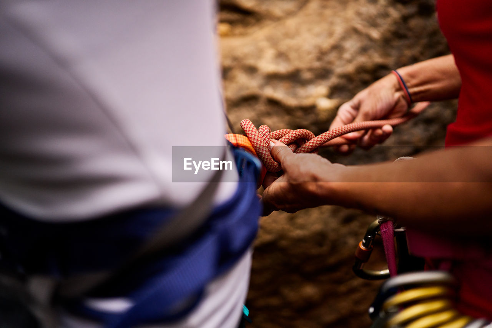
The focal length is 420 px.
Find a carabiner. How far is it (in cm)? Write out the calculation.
Location: (366, 254)
Edges: (368, 279), (372, 222)
Apparent span = sqrt((372 - 368)^2 + (279 - 222)^2) = 57 px
True span ≈ 8.1 cm
Distance = focal length * true span / apparent span = 420 * 8.1 / 57 = 59.7 cm
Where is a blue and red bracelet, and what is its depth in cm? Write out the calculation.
Location: (403, 87)
Edges: (394, 69), (411, 104)
Apparent span = sqrt((411 - 394)^2 + (104 - 69)^2) = 39 px
True span ≈ 6.8 cm
Distance = focal length * true span / apparent span = 420 * 6.8 / 39 = 73.2 cm
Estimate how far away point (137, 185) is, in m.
0.338
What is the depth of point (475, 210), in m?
0.419
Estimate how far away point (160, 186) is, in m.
0.340
